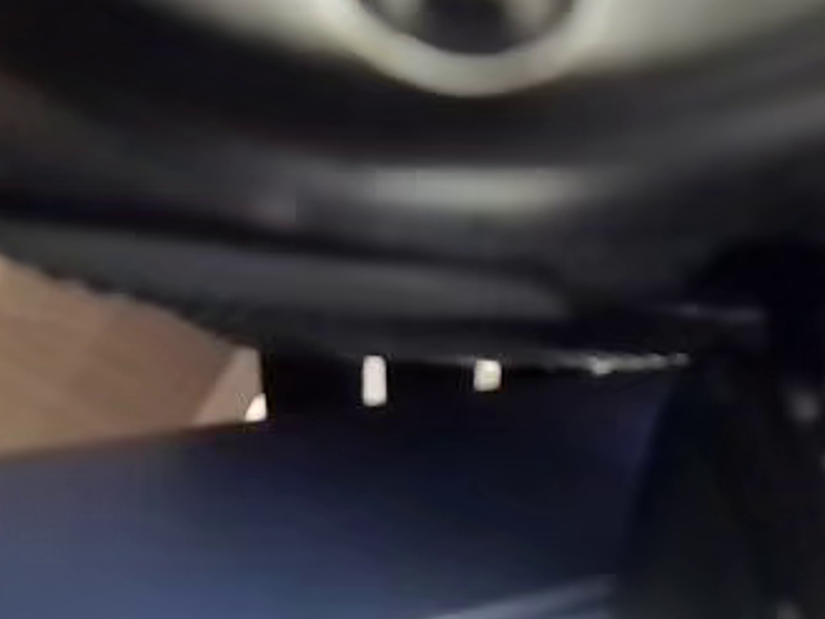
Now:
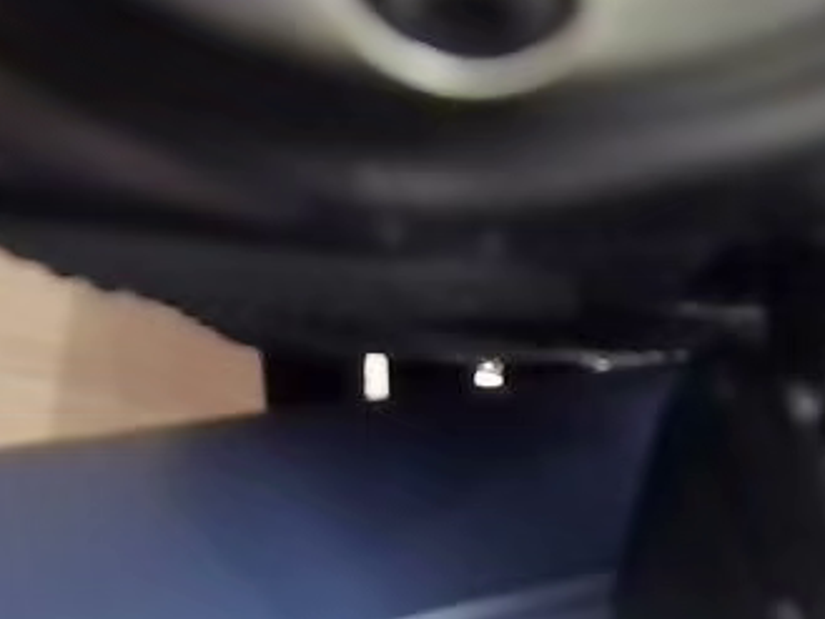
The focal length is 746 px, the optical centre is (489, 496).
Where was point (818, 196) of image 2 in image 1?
on the gripper
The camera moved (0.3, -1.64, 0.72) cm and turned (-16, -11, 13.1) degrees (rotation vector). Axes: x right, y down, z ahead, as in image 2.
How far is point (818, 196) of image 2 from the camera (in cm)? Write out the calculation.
Match in image 1: it moves with the camera, so can't triangulate
Estimated depth ≈ 4.4 cm
